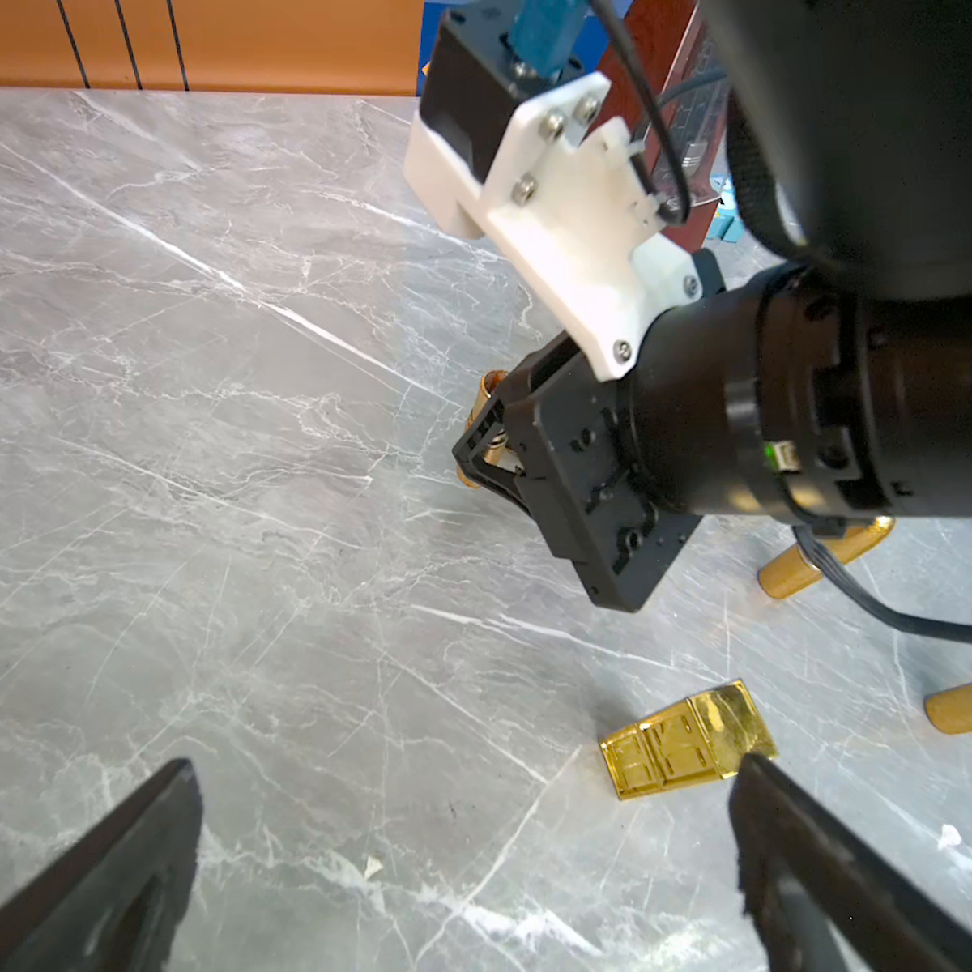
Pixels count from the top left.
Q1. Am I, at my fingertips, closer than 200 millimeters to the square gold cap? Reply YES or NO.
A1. YES

